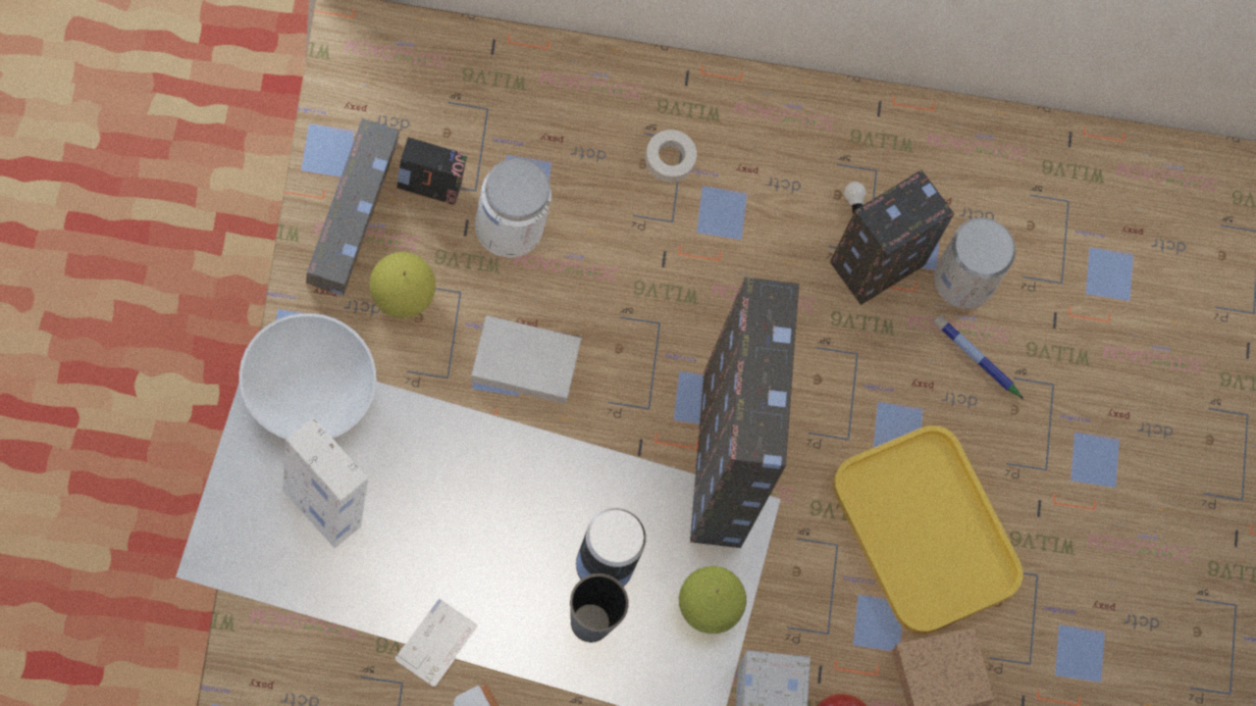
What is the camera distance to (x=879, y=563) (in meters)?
3.776

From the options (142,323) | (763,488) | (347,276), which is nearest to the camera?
(763,488)

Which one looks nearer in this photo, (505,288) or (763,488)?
(763,488)

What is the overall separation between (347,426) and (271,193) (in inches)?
38.12

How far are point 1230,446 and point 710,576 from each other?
651mm

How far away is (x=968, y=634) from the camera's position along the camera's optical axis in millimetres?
3730

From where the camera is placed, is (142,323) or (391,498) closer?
(391,498)

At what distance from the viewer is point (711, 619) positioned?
3673 millimetres

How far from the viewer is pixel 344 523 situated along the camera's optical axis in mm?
3641

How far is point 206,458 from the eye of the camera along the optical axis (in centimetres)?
449.3

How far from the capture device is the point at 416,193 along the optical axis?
385.7 centimetres

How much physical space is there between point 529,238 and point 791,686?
1.938ft

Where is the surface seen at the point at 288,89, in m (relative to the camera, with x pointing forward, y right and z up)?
(4.681, -0.474, 0.368)

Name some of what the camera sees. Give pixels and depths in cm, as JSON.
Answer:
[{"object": "box", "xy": [891, 236], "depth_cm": 372.9}, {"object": "can", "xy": [974, 263], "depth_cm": 379.2}]

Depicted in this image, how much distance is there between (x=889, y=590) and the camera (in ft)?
12.316

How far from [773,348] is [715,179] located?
44.9 cm

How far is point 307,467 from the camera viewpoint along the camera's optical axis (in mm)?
3553

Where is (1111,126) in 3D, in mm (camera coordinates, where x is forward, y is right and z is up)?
(3990, 576, 269)
